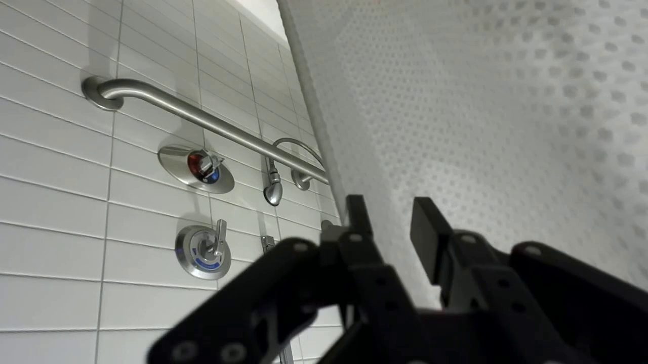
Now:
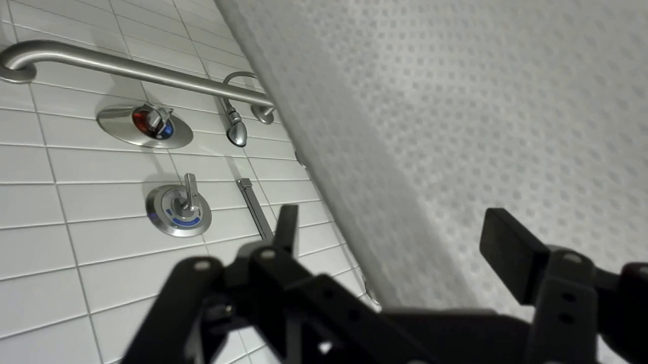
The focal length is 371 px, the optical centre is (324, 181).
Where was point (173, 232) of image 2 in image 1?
[192, 271]
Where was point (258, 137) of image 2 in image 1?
[291, 200]
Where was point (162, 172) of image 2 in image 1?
[198, 213]
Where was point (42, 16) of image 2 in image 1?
[141, 60]
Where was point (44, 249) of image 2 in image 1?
[80, 258]
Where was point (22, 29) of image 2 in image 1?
[123, 68]
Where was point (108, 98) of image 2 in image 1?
[172, 138]
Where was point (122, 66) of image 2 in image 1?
[193, 114]
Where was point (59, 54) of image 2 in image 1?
[146, 93]
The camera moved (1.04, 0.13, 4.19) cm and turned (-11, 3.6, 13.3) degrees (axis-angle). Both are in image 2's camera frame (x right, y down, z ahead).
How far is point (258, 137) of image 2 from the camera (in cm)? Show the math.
In image 1: (291, 200)
Lens distortion: small
Without the rotation = (291, 200) rotated by (11, -3.6, -13.3) degrees = (264, 139)
Parallax in x = 264 − 258 = 6 px, too small to triangulate
Depth ≈ 109.2 cm
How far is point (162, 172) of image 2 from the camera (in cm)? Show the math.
In image 1: (198, 213)
Lens distortion: small
Without the rotation = (198, 213) rotated by (11, -3.6, -13.3) degrees = (175, 174)
Parallax in x = 175 − 162 = 13 px
Pixels from centre = 175 − 324 = -149 px
Depth = (focal length × move right − pixels from centre × move ahead) ÷ parallax = (371 × 1.04 − (-149) × 4.19) ÷ 13 = (385.84 − (-624.31)) ÷ 13 = 1010.15 ÷ 13 = 77.7 cm
